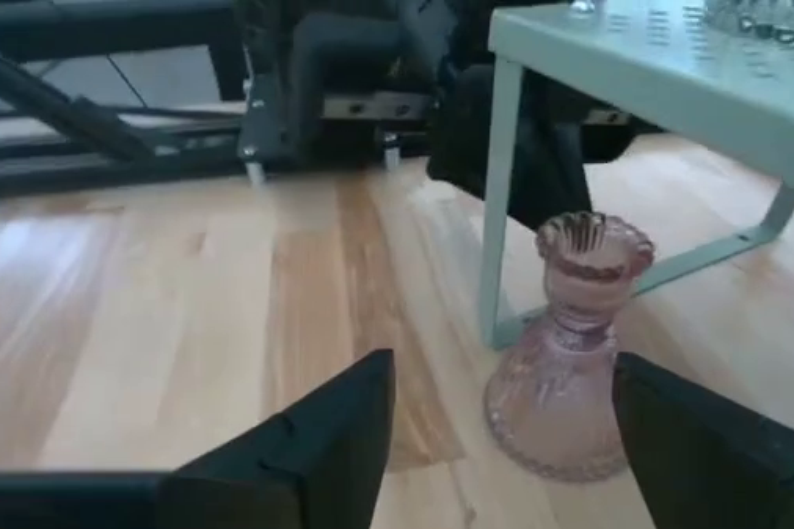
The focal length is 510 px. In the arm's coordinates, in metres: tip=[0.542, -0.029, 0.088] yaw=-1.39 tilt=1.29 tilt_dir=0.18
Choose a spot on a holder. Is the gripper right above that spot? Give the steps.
Holder: pixel (571, 364)
Where the gripper would land: below the image
Offset right in the image ≈ 0.031 m
Offset up in the image ≈ 0.056 m
Image right, in the arm's axes = (cos(yaw), sin(yaw)) = (cos(-1.39), sin(-1.39)) = (0.180, -0.984)
Image up, in the arm's axes = (-sin(yaw), cos(yaw)) = (0.984, 0.180)
Move = offset right × image right + offset up × image up = 0.031 × (0.180, -0.984) + 0.056 × (0.984, 0.180) = (0.061, -0.020) m
Goal = tip + move = (0.542, -0.029) + (0.061, -0.020) = (0.603, -0.049) m
Distance to move = √(0.061² + (-0.020)²) = 0.064 m
Lined up (within 0.02 m)? 0.064 ≥ 0.02, so no
